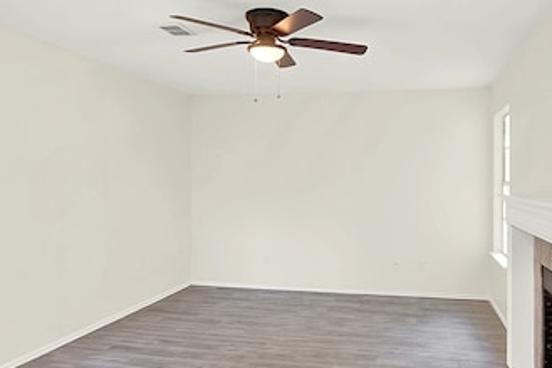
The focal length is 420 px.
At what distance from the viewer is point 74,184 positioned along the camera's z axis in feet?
14.0

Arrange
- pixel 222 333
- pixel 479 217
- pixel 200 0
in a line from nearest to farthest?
pixel 200 0, pixel 222 333, pixel 479 217

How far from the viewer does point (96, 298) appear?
179 inches

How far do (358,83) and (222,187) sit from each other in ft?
7.95

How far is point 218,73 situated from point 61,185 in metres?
1.89

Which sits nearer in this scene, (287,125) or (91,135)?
(91,135)

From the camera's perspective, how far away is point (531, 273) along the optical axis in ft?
9.97

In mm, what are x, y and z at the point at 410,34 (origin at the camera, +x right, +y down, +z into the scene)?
(1083, -1174, 3225)

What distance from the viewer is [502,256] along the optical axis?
4.46 metres

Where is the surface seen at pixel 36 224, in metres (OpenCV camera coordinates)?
(-1.96, 0.35, 3.89)

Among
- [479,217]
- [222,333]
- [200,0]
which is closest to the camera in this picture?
[200,0]

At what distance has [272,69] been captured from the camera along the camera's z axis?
181 inches

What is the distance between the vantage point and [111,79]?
4700 millimetres

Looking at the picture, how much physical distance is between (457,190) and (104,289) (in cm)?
419

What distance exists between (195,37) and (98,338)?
2897 millimetres

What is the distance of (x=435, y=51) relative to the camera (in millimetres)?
3608

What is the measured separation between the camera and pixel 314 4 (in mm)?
2763

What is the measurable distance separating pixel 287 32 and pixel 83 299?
329 cm

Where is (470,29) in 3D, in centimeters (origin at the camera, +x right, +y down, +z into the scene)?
(150, -117, 304)

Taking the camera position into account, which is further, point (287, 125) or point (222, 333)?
point (287, 125)

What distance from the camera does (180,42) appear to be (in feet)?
12.3

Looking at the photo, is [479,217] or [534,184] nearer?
[534,184]

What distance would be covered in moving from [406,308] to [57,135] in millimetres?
3981
